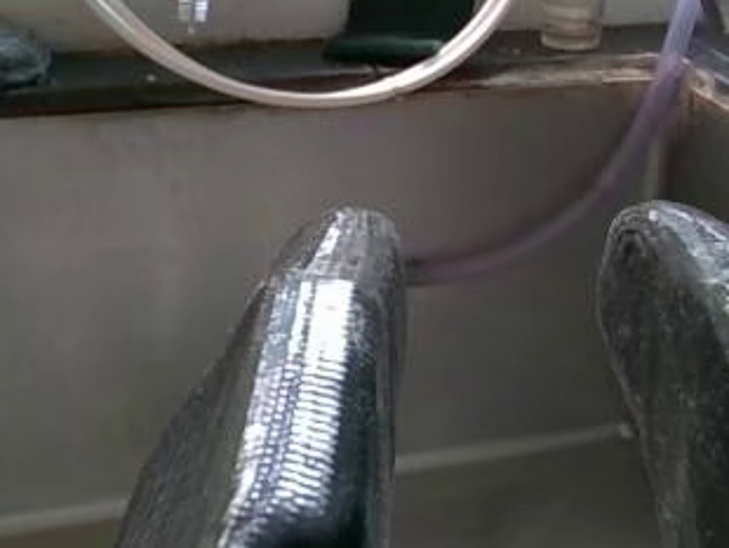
Taking pixel (x=318, y=236) as the reference, pixel (x=295, y=3) is farther away by 38.3 centimeters.
In this image, the depth of pixel (x=516, y=544) is roughly 49.6 centimeters.
The camera sees pixel (x=43, y=525) at a depth of 51.5 centimeters.
